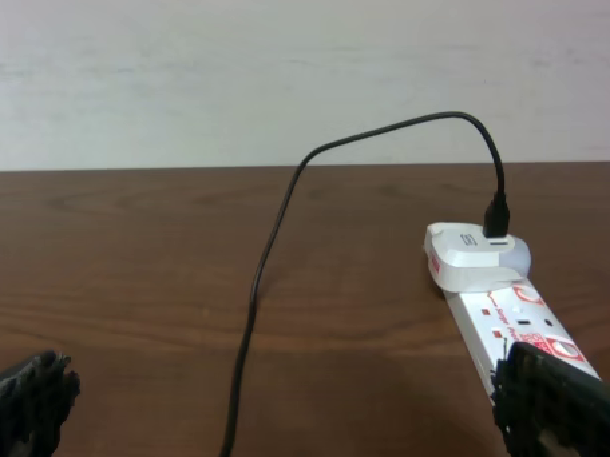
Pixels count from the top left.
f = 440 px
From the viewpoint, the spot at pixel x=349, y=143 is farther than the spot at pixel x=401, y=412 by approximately 334 mm.
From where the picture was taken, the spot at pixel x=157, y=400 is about 281 mm away.
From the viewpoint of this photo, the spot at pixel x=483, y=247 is 338 mm away.
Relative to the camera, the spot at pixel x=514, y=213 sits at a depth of 499 mm.
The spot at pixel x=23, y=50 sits 529 mm from the camera.
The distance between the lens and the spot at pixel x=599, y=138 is 606 mm.
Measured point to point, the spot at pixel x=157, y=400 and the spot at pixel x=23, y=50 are 499 mm apart.
